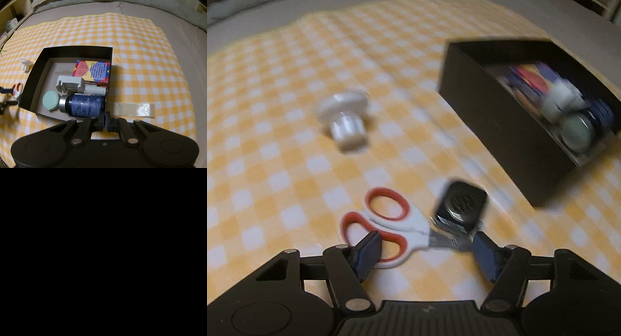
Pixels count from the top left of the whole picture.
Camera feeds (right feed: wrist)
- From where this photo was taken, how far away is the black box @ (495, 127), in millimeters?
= 205
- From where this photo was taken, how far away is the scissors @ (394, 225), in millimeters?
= 170
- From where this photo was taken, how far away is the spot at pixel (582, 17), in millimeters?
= 727
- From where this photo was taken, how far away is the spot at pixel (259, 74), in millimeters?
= 276
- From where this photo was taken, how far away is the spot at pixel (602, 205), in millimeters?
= 199
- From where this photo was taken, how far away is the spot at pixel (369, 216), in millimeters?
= 175
